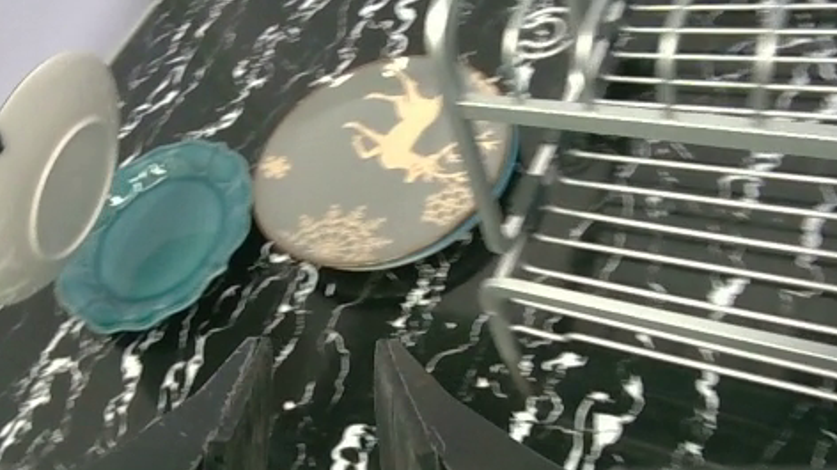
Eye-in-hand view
Is the rack @ (706,174) closer to the image's right edge than to its left edge?
yes
Should a rope on the rack @ (706,174) be pulled rightwards to centre it in the frame?
no
